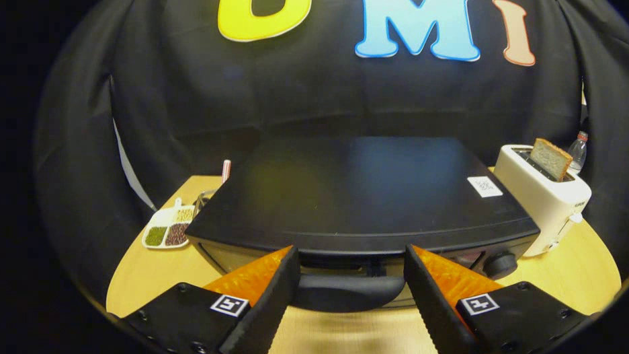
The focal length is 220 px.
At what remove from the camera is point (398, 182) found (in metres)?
0.205

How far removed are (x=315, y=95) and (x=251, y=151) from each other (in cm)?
26.6

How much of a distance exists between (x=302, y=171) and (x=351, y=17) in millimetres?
476

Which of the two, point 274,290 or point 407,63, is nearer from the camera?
point 274,290

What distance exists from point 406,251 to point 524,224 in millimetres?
117

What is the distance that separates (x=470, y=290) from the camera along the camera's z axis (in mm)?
67

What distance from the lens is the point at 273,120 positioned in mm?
571

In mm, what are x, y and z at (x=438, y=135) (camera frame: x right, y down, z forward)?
(353, -133, 538)

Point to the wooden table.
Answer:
(578, 277)

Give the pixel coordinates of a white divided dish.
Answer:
[167, 229]

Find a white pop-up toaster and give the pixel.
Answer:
(541, 196)

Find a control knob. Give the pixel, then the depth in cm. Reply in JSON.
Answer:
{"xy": [500, 264], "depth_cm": 11.5}

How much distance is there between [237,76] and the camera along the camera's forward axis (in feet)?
1.673

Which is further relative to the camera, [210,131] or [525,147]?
[210,131]

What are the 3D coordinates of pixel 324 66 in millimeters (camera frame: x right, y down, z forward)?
(13, -316, 478)

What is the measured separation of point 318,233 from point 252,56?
0.547 metres

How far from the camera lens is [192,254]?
329 mm

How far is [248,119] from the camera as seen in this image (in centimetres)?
57.7

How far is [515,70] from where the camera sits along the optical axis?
1.202ft

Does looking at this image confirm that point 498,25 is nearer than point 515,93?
Yes

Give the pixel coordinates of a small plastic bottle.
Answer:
(578,151)

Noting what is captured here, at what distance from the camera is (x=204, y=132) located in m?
0.612

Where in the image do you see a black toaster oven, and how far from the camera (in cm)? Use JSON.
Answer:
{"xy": [363, 196], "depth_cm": 19.3}
